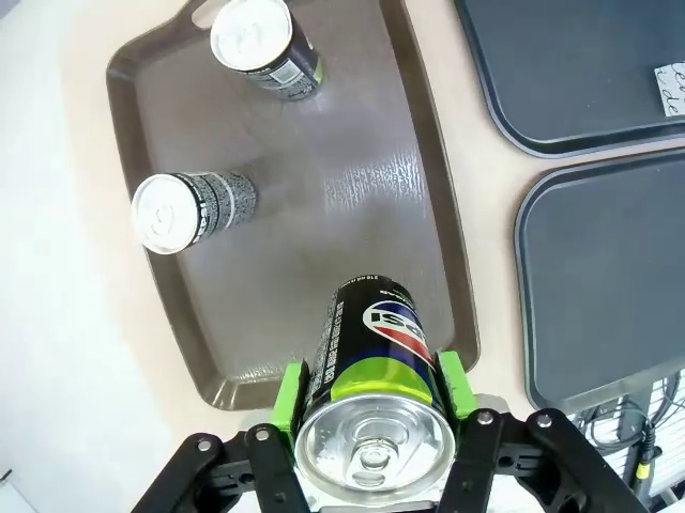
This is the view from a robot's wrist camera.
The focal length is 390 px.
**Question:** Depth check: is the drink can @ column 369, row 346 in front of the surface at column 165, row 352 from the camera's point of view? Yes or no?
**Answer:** yes

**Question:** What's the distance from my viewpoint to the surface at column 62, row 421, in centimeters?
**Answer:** 46.6 centimeters

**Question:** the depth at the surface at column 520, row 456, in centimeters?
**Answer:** 9.2 centimeters

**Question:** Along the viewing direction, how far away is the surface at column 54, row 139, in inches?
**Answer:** 13.1 inches

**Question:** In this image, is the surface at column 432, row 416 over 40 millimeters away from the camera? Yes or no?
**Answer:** yes

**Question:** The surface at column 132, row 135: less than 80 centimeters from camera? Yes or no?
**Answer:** yes

